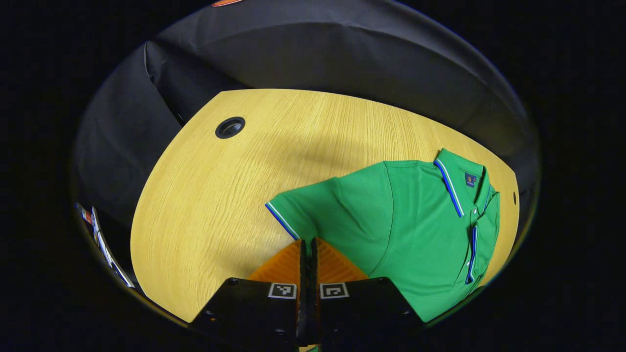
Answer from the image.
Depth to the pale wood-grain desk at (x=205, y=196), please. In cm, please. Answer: The estimated depth of the pale wood-grain desk at (x=205, y=196) from the camera is 16.9 cm.
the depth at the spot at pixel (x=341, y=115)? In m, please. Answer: The camera sees the spot at pixel (x=341, y=115) at a depth of 0.229 m.
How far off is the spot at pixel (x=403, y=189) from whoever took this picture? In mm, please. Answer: In this image, the depth of the spot at pixel (x=403, y=189) is roughly 169 mm.
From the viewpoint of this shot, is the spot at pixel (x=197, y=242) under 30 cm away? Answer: yes
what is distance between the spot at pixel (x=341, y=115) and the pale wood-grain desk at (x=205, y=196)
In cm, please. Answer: The real-world distance between the spot at pixel (x=341, y=115) and the pale wood-grain desk at (x=205, y=196) is approximately 24.1 cm.
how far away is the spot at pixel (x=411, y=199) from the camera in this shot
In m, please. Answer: Relative to the camera, the spot at pixel (x=411, y=199) sits at a depth of 0.163 m.
